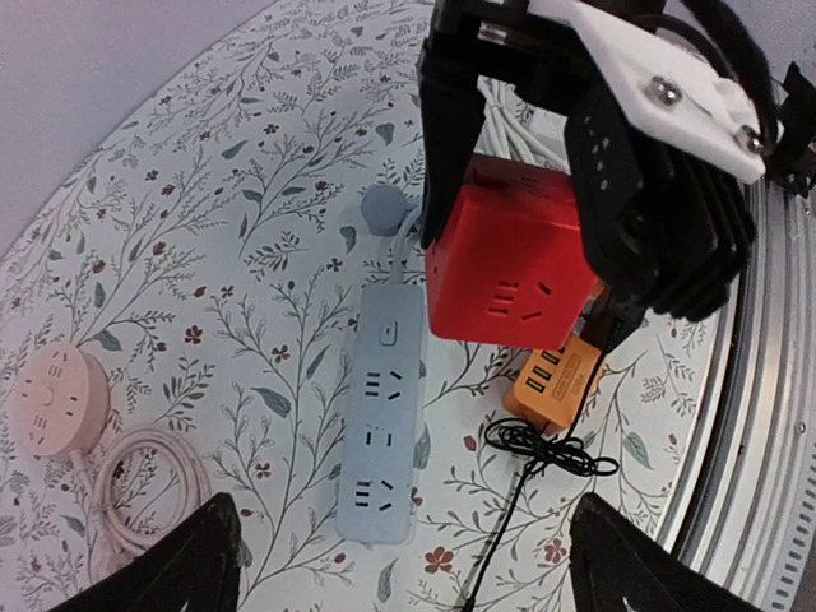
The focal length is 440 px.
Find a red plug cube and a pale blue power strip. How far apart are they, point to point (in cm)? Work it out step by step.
Red plug cube: pixel (510, 274), depth ≈ 14.8 cm
Pale blue power strip: pixel (379, 427), depth ≈ 26.0 cm
Gap across the image ≈ 10.2 cm
Depth gap = 26.0 − 14.8 = 11.2 cm
Straight-line distance = √(gap across the image² + depth gap²) = √(10.2² + 11.2²) = 15.1 cm
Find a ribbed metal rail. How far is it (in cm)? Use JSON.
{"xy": [765, 421], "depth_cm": 26.7}
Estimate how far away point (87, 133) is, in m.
0.423
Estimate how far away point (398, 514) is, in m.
0.237
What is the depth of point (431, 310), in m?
0.168
